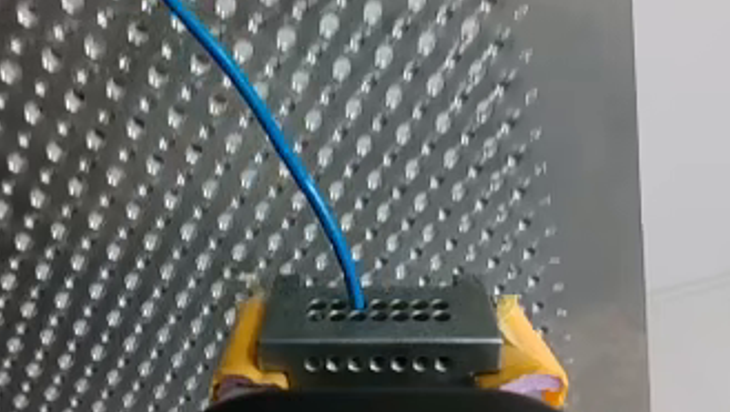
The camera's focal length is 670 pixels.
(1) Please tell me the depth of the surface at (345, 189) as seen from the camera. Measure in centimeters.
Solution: 34.0 centimeters or so.
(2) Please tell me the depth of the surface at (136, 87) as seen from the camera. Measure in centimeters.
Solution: 30.4 centimeters or so.
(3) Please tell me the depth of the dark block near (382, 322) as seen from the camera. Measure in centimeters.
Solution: 11.5 centimeters or so.
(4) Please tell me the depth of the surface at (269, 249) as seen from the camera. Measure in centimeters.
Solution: 35.5 centimeters or so.
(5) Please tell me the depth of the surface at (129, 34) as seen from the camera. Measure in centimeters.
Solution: 29.3 centimeters or so.
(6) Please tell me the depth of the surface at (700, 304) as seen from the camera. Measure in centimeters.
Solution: 39.9 centimeters or so.
